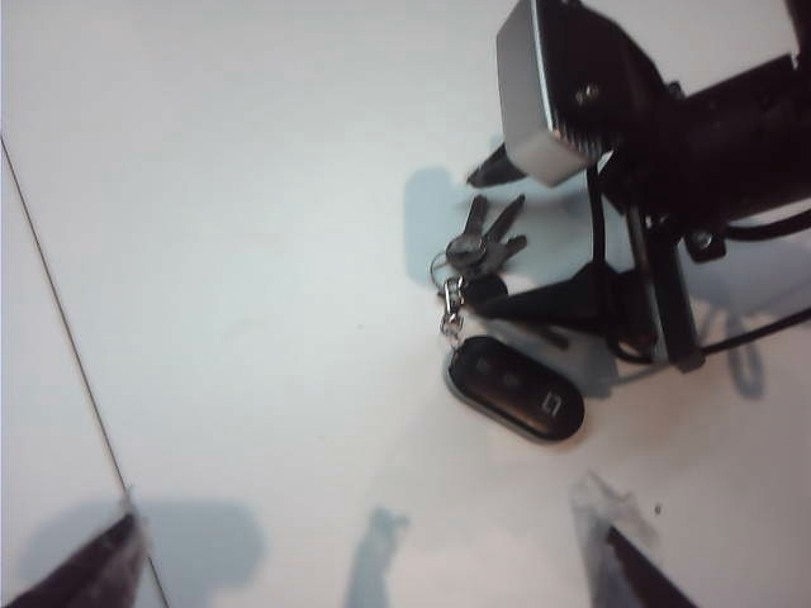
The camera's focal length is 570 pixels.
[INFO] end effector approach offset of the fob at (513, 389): 153 millimeters
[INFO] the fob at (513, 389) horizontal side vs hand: Right
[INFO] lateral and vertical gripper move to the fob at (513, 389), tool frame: Right by 54 millimeters, then down by 86 millimeters
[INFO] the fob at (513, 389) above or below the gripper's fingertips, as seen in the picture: Above
